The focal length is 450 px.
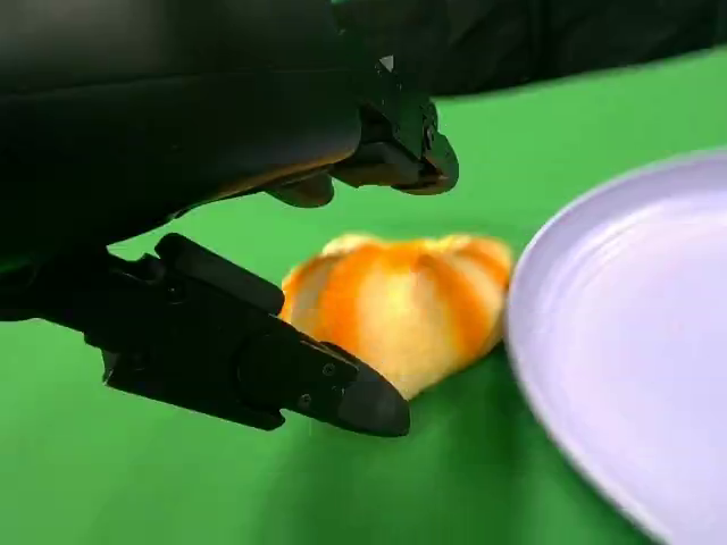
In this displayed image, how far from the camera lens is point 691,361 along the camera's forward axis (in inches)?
5.95

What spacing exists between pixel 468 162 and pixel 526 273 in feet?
0.548

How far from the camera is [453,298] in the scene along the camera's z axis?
16.9 centimetres

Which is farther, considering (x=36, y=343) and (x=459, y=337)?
(x=36, y=343)

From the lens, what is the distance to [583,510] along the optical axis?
0.421 ft

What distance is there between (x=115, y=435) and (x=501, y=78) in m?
0.697

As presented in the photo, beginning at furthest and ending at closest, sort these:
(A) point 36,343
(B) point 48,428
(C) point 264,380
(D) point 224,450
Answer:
(A) point 36,343 > (B) point 48,428 > (D) point 224,450 > (C) point 264,380

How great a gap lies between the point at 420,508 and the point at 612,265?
0.425 feet

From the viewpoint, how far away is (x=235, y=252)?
0.333 metres

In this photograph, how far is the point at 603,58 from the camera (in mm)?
640

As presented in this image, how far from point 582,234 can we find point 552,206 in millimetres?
55

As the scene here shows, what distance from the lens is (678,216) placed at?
20.1 cm

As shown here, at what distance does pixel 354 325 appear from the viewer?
0.159 meters

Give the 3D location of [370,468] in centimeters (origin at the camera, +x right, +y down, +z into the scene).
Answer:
(0.0, 7.0, 16.0)

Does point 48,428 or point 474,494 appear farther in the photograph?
point 48,428

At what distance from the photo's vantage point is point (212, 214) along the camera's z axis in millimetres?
412

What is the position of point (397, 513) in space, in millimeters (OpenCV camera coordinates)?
(9, 78, 144)

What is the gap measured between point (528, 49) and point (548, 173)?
0.487 metres

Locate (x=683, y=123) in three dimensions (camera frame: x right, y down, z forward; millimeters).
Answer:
(198, -96, 280)

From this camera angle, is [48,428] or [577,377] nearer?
[577,377]

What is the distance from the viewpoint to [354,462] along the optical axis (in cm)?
16.3

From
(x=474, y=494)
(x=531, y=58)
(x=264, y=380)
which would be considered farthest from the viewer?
(x=531, y=58)

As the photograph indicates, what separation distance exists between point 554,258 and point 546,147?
0.487ft
